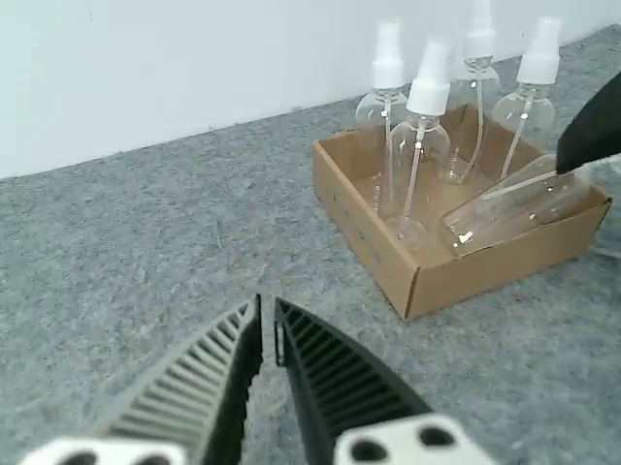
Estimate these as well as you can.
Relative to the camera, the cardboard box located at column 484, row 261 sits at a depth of 26.6 cm.
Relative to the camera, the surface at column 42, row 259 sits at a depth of 33.6 cm.
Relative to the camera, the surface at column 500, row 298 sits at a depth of 26.6 cm.
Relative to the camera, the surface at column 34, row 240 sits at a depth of 35.2 cm.
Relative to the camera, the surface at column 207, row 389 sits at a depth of 9.3 cm.
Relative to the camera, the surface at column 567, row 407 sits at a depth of 22.0 cm.
